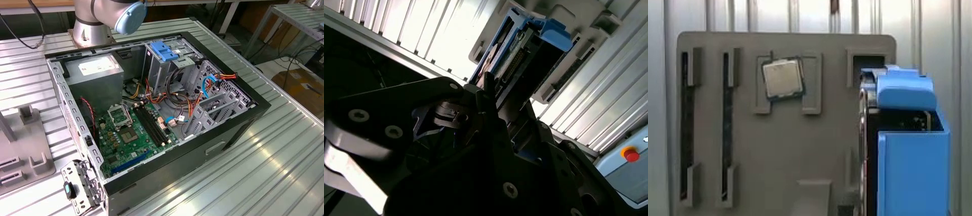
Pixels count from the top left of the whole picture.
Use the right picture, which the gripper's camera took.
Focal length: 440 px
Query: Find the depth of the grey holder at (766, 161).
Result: 42.5 cm
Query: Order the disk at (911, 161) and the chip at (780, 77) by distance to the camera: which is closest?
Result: The disk
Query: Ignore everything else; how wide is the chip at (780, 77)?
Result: 3.6 cm
